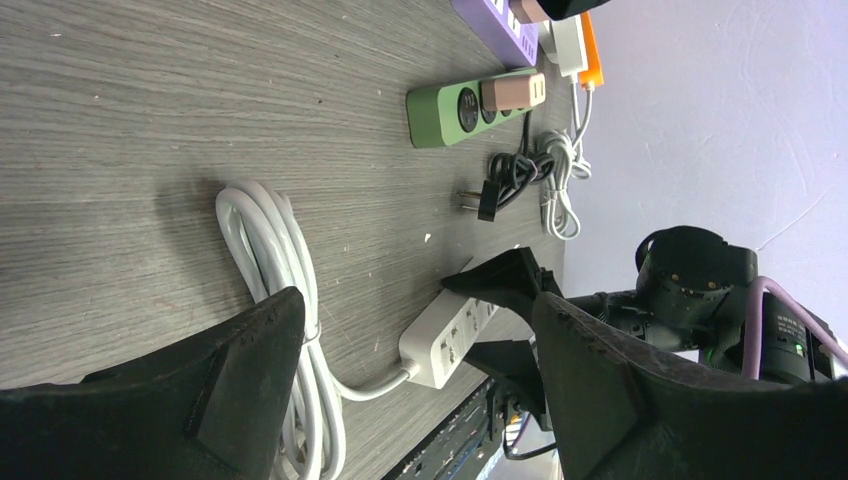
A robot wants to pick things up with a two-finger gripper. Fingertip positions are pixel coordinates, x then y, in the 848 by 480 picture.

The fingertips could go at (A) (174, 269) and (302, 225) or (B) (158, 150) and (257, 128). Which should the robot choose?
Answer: A

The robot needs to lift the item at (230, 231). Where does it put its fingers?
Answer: [[244, 329], [261, 147]]

